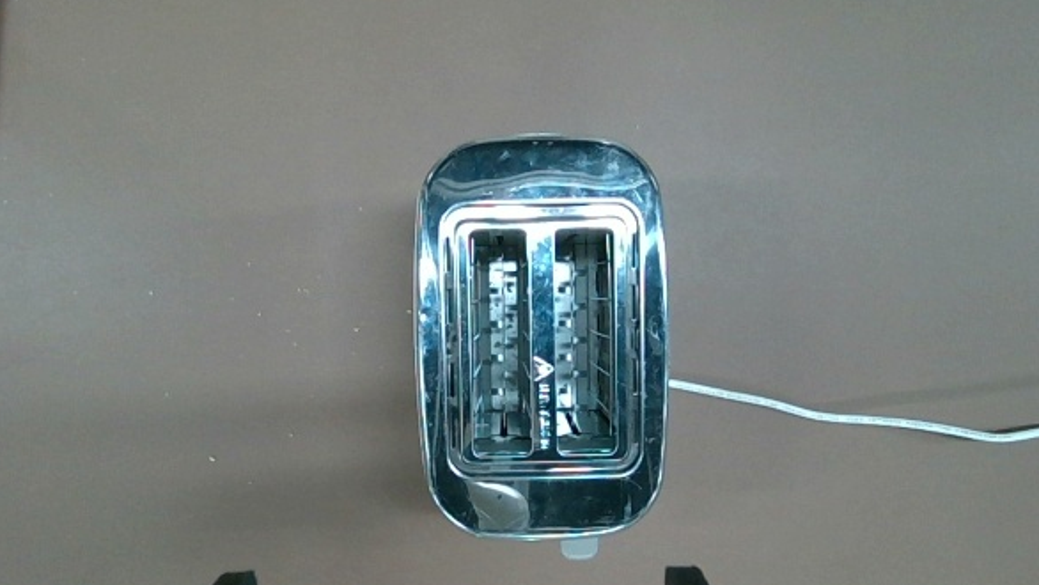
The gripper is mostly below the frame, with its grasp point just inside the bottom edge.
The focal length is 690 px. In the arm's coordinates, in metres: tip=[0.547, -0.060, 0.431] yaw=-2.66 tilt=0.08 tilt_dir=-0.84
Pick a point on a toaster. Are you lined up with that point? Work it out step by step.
Toaster: at (539, 360)
Going straight down, the gripper lands at: (495, 404)
Gap right in the image ≈ 0.028 m
Gap up in the image ≈ 0.030 m
Image right, in the arm's axes = (cos(yaw), sin(yaw)) = (cos(-2.66), sin(-2.66)) = (-0.886, -0.463)
Image up, in the arm's axes = (-sin(yaw), cos(yaw)) = (0.463, -0.886)
Move = gap right × image right + gap up × image up = 0.028 × (-0.886, -0.463) + 0.030 × (0.463, -0.886) = (-0.011, -0.040) m
New position = tip + move = (0.547, -0.060) + (-0.011, -0.040) = (0.536, -0.100) m
Distance to move = √((-0.011)² + (-0.040)²) = 0.041 m
Lined up (within 0.02 m)? 0.041 ≥ 0.02, so no
